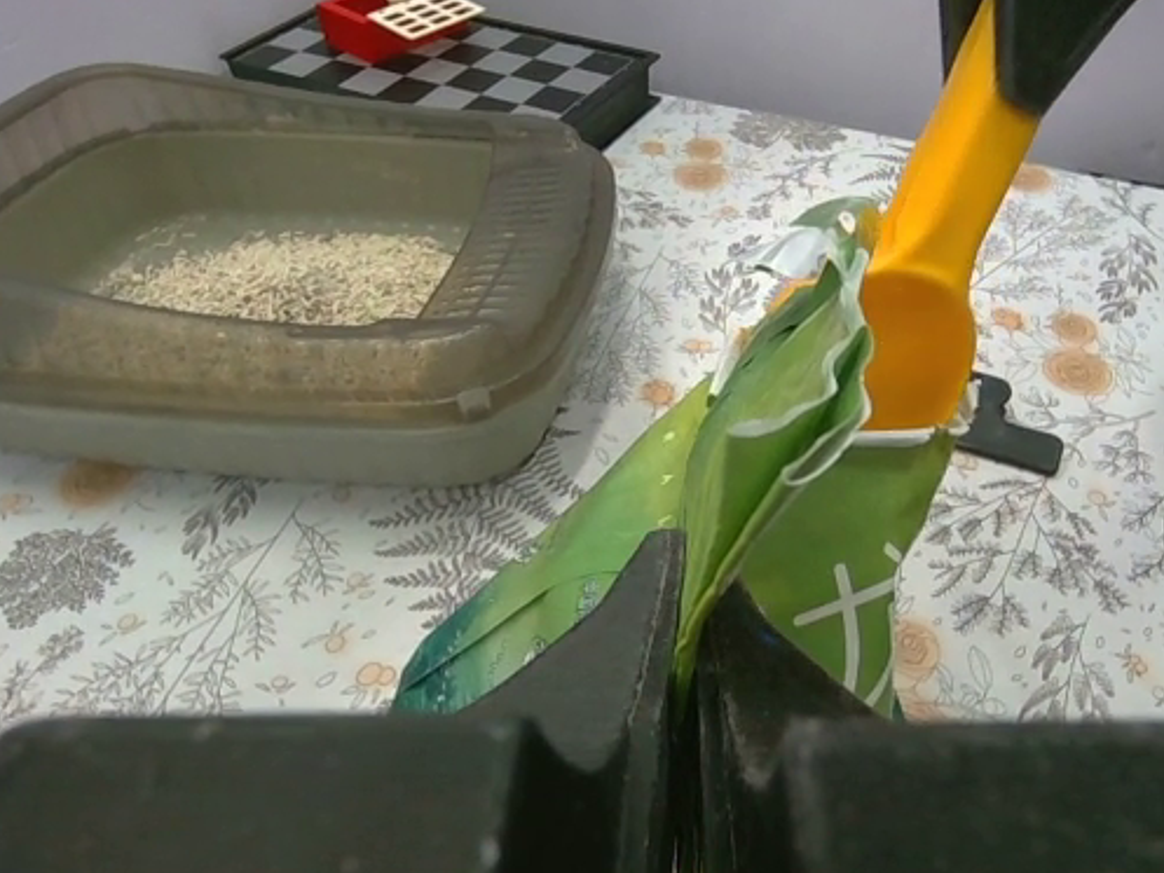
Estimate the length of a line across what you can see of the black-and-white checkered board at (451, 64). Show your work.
True size: about 31.0 cm
Edges: (240, 50), (616, 76)
Size in the image = sqrt((616 - 240)^2 + (76 - 50)^2) = 377 px
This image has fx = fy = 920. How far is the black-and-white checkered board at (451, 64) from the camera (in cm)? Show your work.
Depth = focal length * true size / size in the image = 920 * 31.0 / 377 = 75.6 cm
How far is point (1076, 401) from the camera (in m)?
0.510
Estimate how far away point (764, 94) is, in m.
0.783
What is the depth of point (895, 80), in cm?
73.6
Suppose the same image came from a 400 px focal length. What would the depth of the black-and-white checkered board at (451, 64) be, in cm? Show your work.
Depth = focal length * true size / size in the image = 400 * 31.0 / 377 = 32.9 cm
